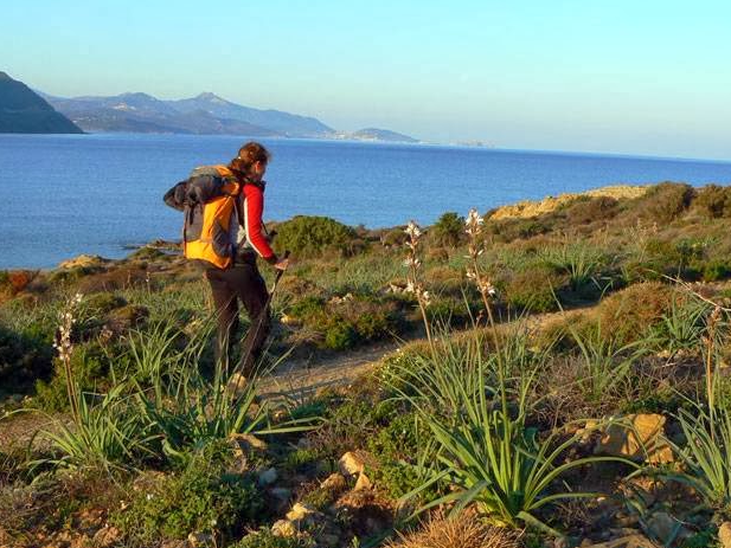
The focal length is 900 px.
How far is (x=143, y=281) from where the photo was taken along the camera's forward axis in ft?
76.9

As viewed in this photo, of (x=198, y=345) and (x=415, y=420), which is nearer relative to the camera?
(x=415, y=420)

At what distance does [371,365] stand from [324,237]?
21253mm

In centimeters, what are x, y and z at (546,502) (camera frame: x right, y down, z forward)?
(91, 114, 456)

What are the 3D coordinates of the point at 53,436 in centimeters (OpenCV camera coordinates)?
(-192, 100, 557)

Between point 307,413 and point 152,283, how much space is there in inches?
683

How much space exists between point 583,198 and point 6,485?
129 feet

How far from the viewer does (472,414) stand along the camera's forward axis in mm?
4634

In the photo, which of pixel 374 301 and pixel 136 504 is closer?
pixel 136 504

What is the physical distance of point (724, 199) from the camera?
27.8 metres

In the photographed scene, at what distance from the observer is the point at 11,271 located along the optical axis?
88.3ft

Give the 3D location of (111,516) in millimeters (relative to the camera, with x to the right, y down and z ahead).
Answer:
(-1372, 1313, 4898)

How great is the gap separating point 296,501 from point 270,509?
0.15m

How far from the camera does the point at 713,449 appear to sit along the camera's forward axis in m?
4.41

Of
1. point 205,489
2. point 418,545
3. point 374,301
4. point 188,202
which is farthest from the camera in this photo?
point 374,301

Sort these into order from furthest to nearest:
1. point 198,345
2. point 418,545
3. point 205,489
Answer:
1. point 198,345
2. point 205,489
3. point 418,545

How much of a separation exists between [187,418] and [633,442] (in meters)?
2.72

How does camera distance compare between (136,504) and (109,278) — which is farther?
(109,278)

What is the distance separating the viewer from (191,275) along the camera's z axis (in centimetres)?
2690

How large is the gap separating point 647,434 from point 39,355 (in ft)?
20.3

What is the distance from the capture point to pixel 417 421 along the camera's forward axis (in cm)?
528

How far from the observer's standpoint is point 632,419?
17.4 feet

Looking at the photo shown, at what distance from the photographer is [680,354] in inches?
277
